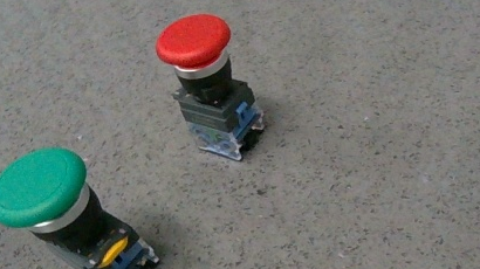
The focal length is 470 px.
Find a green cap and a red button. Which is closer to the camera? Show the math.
Green cap: pixel (40, 186), depth: about 18.5 cm
Red button: pixel (193, 42), depth: about 23.5 cm
Comparison: 18.5 < 23.5
Answer: green cap
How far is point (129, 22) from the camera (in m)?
0.405
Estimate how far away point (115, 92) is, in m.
0.344
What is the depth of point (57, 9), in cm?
43.8
